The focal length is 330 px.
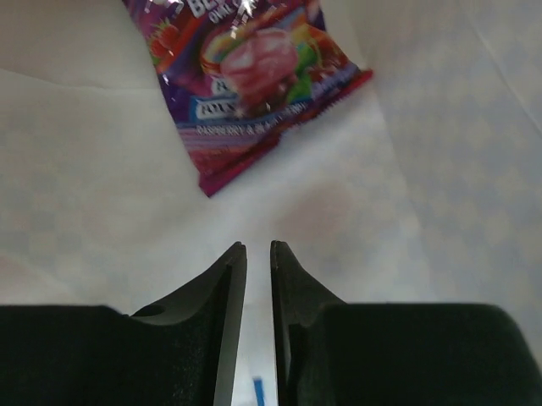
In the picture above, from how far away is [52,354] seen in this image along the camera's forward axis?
0.030m

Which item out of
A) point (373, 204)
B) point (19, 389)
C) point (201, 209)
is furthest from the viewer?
point (201, 209)

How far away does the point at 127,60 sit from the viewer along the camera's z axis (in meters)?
0.213

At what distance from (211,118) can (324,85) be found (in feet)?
0.244

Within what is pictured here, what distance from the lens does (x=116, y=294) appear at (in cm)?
20.7

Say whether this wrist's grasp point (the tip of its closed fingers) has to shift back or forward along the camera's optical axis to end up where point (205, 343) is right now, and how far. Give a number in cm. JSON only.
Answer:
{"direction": "back", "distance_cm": 8.6}

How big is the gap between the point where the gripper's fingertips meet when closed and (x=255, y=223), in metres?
0.062

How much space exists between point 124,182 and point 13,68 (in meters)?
0.093

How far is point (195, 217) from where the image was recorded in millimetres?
217

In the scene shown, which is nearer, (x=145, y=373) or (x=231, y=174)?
(x=145, y=373)

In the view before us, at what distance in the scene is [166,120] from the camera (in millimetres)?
218

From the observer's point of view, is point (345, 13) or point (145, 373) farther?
point (345, 13)

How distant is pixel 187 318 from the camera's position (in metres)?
0.065

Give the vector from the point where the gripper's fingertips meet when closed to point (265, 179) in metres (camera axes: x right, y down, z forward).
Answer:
(0.002, -0.036, 0.066)

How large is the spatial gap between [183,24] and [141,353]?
0.204 meters

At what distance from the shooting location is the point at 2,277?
0.637ft

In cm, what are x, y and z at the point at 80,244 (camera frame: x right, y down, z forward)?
(-12.1, 2.3, 20.6)

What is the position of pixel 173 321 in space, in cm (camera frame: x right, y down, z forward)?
(-1.9, 2.1, 6.2)

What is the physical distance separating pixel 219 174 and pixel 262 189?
0.097 ft

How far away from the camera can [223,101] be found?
21.1 centimetres

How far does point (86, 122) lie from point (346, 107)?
6.49 inches

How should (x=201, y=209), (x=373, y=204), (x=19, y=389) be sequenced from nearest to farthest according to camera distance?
1. (x=19, y=389)
2. (x=373, y=204)
3. (x=201, y=209)

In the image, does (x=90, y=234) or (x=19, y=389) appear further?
(x=90, y=234)

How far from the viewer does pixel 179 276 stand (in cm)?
21.0

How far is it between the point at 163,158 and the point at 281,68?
94mm

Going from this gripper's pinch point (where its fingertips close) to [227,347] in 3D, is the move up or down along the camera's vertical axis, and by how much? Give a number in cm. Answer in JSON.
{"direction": "down", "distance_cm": 2.0}

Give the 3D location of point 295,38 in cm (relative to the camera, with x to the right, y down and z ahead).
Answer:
(1.3, -9.9, 19.3)
